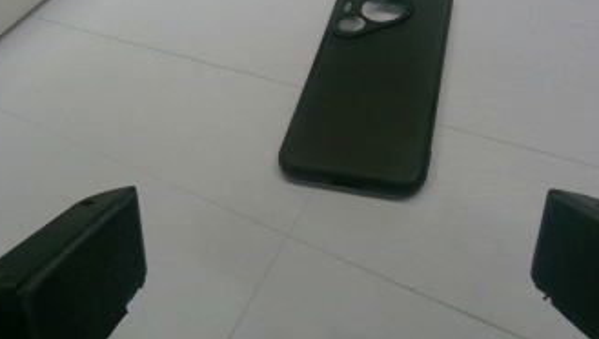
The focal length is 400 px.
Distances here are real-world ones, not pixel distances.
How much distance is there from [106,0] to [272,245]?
0.292m

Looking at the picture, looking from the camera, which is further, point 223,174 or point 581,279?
point 223,174

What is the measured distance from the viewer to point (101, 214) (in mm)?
77

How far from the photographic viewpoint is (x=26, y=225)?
23.3 centimetres

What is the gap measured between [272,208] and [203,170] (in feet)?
0.169

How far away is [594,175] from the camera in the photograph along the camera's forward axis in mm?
185

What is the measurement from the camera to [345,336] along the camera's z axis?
16.8cm

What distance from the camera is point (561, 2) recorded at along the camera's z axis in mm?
251

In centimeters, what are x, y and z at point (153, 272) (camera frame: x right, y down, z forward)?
(-7.4, 5.3, 20.1)

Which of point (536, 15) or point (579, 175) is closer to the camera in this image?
point (579, 175)

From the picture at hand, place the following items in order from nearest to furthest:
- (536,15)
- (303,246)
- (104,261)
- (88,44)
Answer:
1. (104,261)
2. (303,246)
3. (536,15)
4. (88,44)

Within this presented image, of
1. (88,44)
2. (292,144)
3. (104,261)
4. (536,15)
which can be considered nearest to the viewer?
(104,261)

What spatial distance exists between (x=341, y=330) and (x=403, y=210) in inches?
2.55

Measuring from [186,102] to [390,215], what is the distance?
0.154 meters

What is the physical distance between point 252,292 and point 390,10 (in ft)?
0.667

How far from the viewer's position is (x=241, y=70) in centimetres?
27.3

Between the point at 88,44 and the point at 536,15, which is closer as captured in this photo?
the point at 536,15

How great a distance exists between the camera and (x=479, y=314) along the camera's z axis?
16.3cm

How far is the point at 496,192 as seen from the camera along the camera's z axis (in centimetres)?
19.1

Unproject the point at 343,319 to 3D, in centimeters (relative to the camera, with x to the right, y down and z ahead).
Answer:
(1.9, 6.6, 17.2)

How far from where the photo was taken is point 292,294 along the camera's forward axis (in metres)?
0.182

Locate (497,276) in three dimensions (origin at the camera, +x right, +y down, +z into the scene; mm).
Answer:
(86, 46, 170)

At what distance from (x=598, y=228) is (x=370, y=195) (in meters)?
0.129
